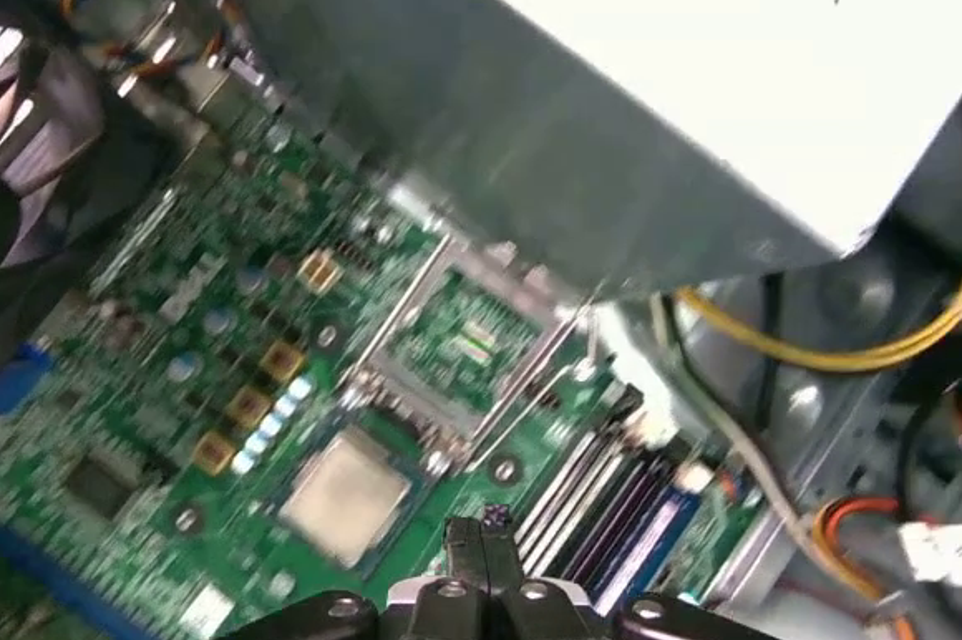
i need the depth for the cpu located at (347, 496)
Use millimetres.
214 mm
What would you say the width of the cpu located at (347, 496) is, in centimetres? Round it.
3 cm
